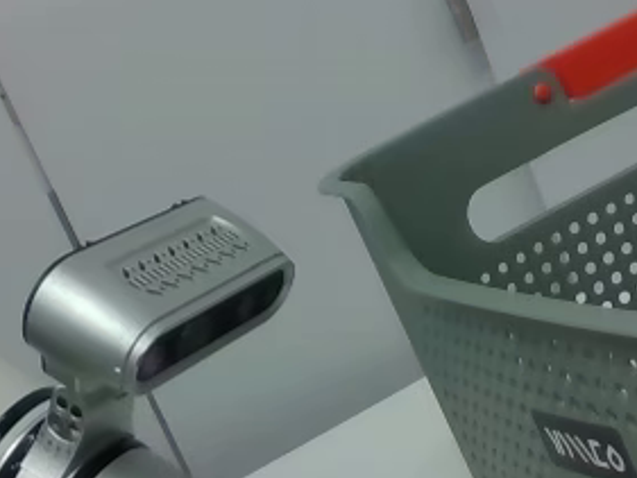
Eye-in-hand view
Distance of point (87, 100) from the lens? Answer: Roughly 849 millimetres.
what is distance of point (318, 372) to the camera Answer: The depth is 918 millimetres.
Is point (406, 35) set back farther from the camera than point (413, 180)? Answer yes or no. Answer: Yes.
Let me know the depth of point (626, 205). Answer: It's roughly 637 millimetres from the lens.
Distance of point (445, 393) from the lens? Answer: I'd say 551 millimetres.
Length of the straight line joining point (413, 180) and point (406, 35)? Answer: Somewhere around 324 millimetres.
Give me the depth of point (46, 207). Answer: About 852 millimetres from the camera.
